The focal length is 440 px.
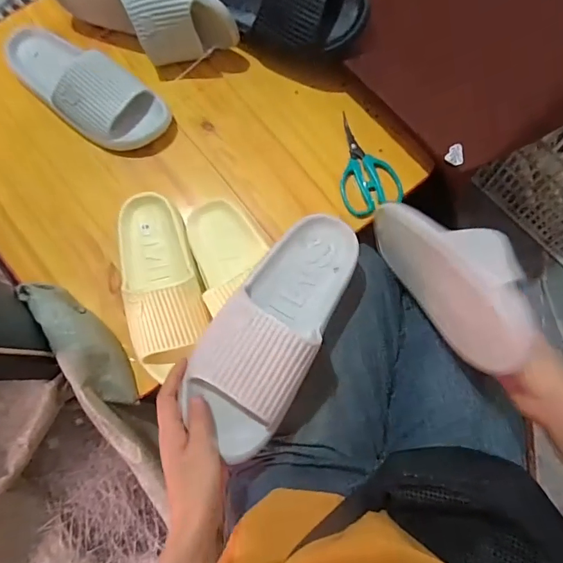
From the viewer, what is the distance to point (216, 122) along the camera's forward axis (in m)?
0.673

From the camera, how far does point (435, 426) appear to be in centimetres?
48.3

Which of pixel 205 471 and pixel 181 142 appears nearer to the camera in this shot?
pixel 205 471

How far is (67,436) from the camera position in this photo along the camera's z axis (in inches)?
32.99

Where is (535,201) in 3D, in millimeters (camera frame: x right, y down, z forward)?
(627, -195, 1071)

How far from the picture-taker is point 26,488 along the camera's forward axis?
0.774 m

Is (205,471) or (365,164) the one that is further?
(365,164)

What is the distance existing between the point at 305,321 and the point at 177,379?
14.4 centimetres

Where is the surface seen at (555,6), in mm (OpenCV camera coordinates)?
(418, -416, 680)

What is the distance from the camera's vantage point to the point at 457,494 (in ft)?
1.199

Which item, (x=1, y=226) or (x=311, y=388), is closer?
(x=311, y=388)

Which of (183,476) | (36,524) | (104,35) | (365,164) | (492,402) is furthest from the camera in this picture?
(36,524)

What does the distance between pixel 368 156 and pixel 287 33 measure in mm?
195

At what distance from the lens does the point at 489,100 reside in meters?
0.765

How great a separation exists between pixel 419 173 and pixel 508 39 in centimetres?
30.2

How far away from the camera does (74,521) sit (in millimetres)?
794

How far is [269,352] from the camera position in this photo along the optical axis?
0.410 m

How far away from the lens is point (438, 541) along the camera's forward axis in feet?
1.157

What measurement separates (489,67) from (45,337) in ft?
2.600

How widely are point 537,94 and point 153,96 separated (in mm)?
605

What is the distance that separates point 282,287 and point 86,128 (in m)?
0.384

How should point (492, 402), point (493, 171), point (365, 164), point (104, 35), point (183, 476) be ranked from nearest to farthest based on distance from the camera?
point (183, 476), point (492, 402), point (365, 164), point (104, 35), point (493, 171)

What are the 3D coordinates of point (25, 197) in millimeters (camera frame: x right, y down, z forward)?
(-359, -116, 657)
